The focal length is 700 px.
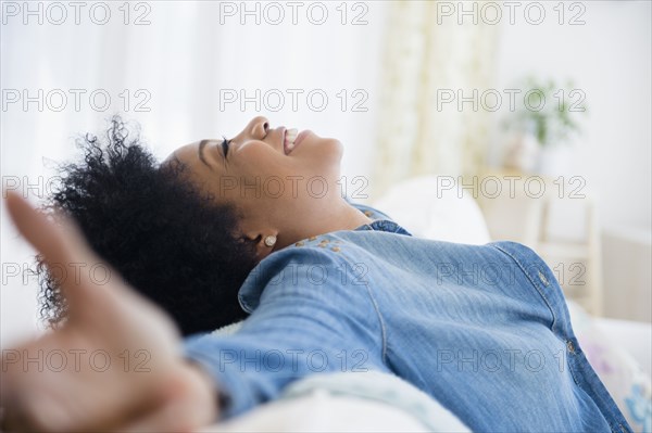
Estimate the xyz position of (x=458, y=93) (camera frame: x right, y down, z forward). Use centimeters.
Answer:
(73, -68, 384)

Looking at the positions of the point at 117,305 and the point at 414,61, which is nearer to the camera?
the point at 117,305

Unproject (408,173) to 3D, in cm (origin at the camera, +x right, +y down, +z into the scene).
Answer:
(46, -24, 391)

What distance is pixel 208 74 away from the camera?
9.91 feet

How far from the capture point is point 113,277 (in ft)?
2.76

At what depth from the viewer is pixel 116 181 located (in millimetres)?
997

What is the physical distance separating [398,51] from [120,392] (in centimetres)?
359

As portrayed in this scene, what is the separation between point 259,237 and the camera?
1.12 meters

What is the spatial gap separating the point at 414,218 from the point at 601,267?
2.62 m

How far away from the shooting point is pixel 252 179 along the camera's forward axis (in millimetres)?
1121

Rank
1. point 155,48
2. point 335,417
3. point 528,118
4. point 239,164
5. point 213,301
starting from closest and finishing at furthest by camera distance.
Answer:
point 335,417, point 213,301, point 239,164, point 155,48, point 528,118

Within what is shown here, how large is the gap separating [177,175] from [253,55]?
2.21 m

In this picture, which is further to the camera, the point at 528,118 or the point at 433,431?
the point at 528,118

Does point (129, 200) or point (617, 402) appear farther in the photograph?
point (617, 402)

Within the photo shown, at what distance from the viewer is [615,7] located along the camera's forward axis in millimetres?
3883

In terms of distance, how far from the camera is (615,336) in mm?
1527

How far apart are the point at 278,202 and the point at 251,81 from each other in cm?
214

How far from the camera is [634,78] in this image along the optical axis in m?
3.93

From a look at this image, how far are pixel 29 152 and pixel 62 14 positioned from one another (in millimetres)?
510

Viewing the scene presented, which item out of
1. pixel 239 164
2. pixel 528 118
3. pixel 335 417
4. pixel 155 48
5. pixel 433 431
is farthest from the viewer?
pixel 528 118

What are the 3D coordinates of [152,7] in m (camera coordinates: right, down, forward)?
(-0.69, -0.83, 2.77)

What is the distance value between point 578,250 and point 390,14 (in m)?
1.62

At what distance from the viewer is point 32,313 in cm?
216
